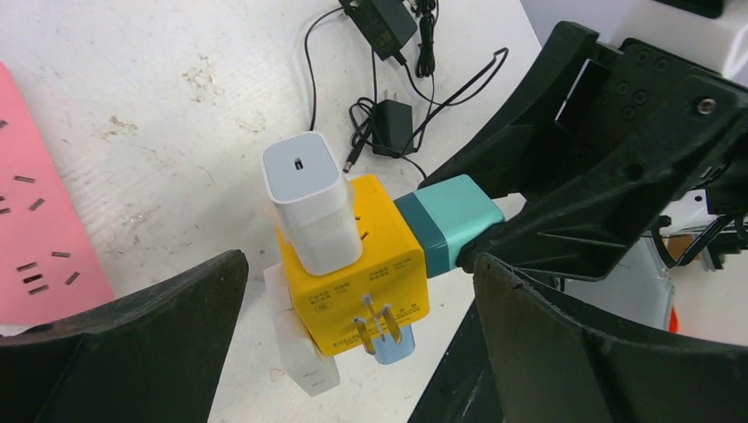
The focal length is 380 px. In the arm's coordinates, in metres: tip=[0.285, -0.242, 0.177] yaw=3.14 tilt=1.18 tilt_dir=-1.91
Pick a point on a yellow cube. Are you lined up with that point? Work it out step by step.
Yellow cube: at (370, 264)
Going straight down, the gripper lands at: (348, 260)
Offset right in the image ≈ 0.010 m
Offset up in the image ≈ -0.001 m
Image right, in the arm's axes = (cos(yaw), sin(yaw)) = (cos(3.14), sin(3.14)) = (-1.000, 0.002)
Image up, in the arm's axes = (-sin(yaw), cos(yaw)) = (-0.002, -1.000)
Move = offset right × image right + offset up × image up = 0.010 × (-1.000, 0.002) + (-0.001) × (-0.002, -1.000) = (-0.010, 0.001) m
New position = tip + move = (0.285, -0.242) + (-0.010, 0.001) = (0.275, -0.241) m
Length of the move = √((-0.010)² + 0.001²) = 0.010 m
Lined up (within 0.02 m)? 0.010 < 0.02, so yes
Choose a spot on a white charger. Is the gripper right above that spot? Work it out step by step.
White charger: at (309, 198)
Going straight down, the gripper lands at: (348, 260)
Offset right in the image ≈ -0.026 m
Offset up in the image ≈ 0.020 m
Image right, in the arm's axes = (cos(yaw), sin(yaw)) = (cos(3.14), sin(3.14)) = (-1.000, 0.002)
Image up, in the arm's axes = (-sin(yaw), cos(yaw)) = (-0.002, -1.000)
Move = offset right × image right + offset up × image up = -0.026 × (-1.000, 0.002) + 0.020 × (-0.002, -1.000) = (0.026, -0.020) m
New position = tip + move = (0.285, -0.242) + (0.026, -0.020) = (0.311, -0.262) m
Length of the move = √(0.026² + (-0.020)²) = 0.033 m
Lined up (within 0.02 m)? 0.033 ≥ 0.02, so no
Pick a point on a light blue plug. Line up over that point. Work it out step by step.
Light blue plug: at (392, 345)
Going straight down, the gripper lands at: (348, 260)
Offset right in the image ≈ 0.050 m
Offset up in the image ≈ -0.041 m
Image right, in the arm's axes = (cos(yaw), sin(yaw)) = (cos(3.14), sin(3.14)) = (-1.000, 0.002)
Image up, in the arm's axes = (-sin(yaw), cos(yaw)) = (-0.002, -1.000)
Move = offset right × image right + offset up × image up = 0.050 × (-1.000, 0.002) + (-0.041) × (-0.002, -1.000) = (-0.050, 0.041) m
New position = tip + move = (0.285, -0.242) + (-0.050, 0.041) = (0.235, -0.201) m
Length of the move = √((-0.050)² + 0.041²) = 0.065 m
Already lined up (within 0.02 m)? 0.065 ≥ 0.02, so no
